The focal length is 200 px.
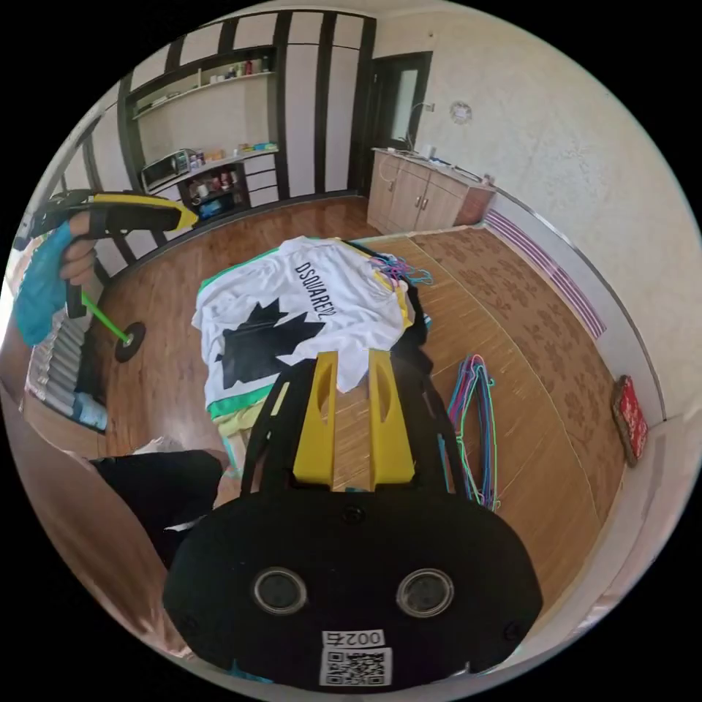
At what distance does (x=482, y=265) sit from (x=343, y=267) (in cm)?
105.1

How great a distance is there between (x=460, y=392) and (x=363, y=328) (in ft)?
1.28

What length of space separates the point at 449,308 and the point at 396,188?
1851 mm

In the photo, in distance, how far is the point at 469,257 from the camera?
1227 millimetres

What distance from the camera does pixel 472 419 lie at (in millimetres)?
641

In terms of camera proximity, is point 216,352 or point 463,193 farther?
point 463,193

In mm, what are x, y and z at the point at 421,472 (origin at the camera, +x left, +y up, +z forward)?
(-22, -39, 59)

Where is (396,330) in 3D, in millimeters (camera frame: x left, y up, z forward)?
(-147, 77, 691)

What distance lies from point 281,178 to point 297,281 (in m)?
2.95

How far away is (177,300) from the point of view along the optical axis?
5.426 ft

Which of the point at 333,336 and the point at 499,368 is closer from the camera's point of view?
the point at 333,336

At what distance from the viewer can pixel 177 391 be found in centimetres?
119.3

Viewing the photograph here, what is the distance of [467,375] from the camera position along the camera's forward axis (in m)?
0.65

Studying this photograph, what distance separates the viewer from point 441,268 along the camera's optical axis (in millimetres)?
1099

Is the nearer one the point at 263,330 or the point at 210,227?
the point at 263,330

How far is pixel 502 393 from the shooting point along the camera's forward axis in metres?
0.72

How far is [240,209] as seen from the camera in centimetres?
246.4

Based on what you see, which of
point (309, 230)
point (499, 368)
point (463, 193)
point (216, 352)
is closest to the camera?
point (216, 352)

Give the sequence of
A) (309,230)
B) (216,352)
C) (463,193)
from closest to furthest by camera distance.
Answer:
(216,352)
(463,193)
(309,230)

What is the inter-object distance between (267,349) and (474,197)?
205.7cm

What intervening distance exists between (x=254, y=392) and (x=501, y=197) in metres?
2.45

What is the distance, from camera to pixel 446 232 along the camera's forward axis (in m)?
1.39

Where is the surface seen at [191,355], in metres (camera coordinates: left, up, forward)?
(1.316, -0.014, 1.358)
